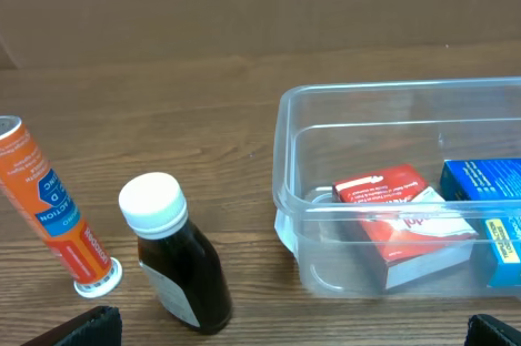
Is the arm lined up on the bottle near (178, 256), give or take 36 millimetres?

No

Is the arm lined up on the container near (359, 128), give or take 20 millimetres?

No

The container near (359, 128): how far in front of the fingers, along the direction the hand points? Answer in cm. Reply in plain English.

Along the tool axis, the container near (359, 128) sits beyond the tool tip by 21.0 centimetres.

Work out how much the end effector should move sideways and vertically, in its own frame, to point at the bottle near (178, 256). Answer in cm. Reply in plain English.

The sideways and vertical offset from the gripper's axis to the bottle near (178, 256) is 5.9 centimetres to the left and 3.8 centimetres down.

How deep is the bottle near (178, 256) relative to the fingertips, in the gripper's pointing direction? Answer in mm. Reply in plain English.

The fingertips would come level with the bottle near (178, 256) after a forward move of 86 millimetres.

